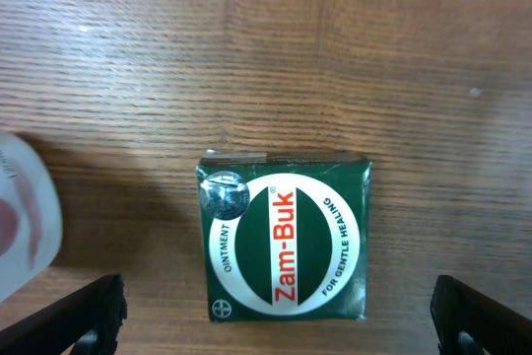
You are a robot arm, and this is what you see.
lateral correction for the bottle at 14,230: Left
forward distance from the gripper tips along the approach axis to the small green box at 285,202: 28 mm
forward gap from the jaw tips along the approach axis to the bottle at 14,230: 22 mm
